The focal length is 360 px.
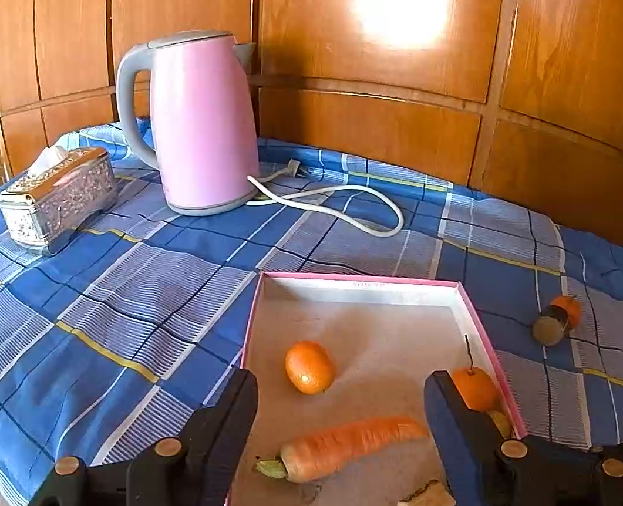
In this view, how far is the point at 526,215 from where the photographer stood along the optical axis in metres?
0.476

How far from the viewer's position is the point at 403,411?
23.8 centimetres

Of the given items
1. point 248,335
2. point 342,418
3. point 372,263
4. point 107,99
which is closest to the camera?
point 342,418

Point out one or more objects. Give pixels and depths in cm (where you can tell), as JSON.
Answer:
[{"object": "pink kettle", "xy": [202, 125], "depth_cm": 42.0}, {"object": "white cord", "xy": [337, 211]}, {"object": "carrot", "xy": [349, 445], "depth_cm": 19.0}, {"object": "silver tissue box", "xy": [58, 199], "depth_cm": 40.6}]

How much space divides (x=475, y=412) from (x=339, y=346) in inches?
8.25

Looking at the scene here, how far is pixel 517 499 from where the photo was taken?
51 mm

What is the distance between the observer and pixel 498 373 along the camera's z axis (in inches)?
9.23

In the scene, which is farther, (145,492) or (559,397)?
(559,397)

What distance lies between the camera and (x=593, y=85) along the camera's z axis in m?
0.369

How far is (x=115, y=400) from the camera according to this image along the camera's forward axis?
232mm

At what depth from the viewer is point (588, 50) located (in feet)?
1.135

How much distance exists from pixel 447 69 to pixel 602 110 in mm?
252

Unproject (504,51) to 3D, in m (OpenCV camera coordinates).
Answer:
(0.271, -0.301, 0.409)

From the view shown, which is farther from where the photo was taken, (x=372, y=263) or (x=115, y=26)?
(x=115, y=26)

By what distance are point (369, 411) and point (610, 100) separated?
1.805ft

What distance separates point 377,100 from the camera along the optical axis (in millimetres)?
521

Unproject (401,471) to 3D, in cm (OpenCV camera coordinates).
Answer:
(5.7, 14.1, 19.8)

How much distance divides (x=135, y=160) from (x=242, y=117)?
0.371 m
